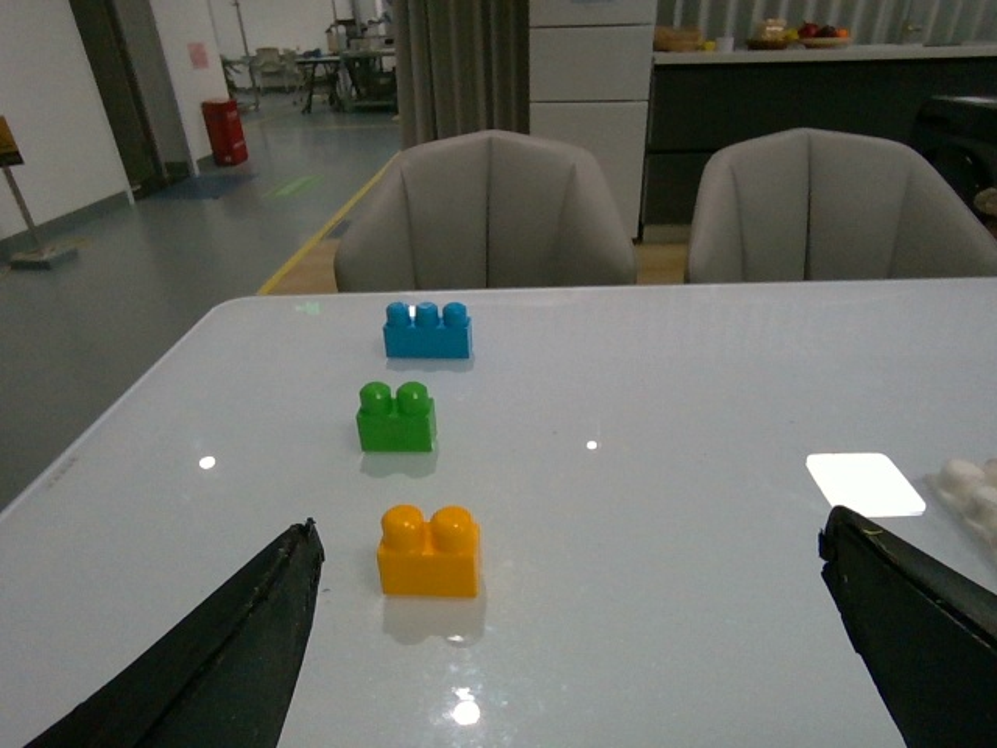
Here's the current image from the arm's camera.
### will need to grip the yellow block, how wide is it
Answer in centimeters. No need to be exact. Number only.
6

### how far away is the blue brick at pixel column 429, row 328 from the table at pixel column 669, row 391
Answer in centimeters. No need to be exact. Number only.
26

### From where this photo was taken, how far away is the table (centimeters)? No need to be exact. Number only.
64

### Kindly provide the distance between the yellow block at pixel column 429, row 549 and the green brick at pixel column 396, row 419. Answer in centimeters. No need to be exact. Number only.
16

